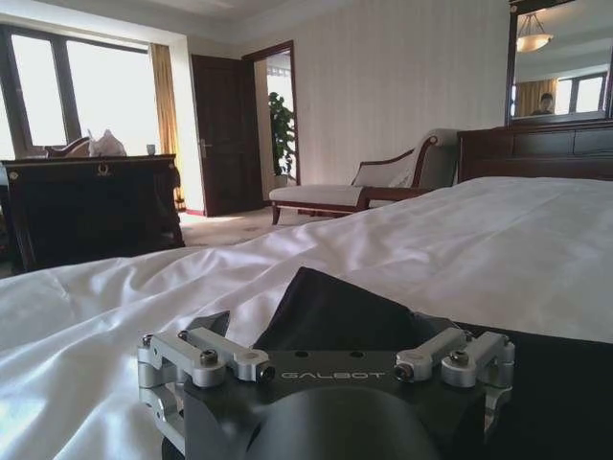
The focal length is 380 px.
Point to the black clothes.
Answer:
(335,306)

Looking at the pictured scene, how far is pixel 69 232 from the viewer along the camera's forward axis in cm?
277.7

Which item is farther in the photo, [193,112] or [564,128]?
[193,112]

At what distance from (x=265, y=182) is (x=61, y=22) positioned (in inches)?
116.49

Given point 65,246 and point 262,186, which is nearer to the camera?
point 65,246

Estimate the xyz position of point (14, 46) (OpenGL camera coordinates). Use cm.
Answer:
(-313.3, 204.3, -404.8)

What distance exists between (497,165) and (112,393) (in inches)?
120.21

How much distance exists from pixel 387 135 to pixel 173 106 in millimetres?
2813

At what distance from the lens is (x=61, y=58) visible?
170.07 inches

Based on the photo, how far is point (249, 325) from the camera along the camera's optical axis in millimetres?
312

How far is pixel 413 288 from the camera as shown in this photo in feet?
1.257

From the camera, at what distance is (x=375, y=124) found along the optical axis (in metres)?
3.895

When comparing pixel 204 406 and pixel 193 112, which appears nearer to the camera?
pixel 204 406

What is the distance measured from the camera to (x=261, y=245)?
59.7 centimetres

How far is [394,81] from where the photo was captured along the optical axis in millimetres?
3679

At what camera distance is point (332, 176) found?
437.9cm

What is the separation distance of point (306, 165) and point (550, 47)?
264.5 centimetres

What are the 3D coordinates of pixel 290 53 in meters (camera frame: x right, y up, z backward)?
(-0.139, 2.162, -4.460)
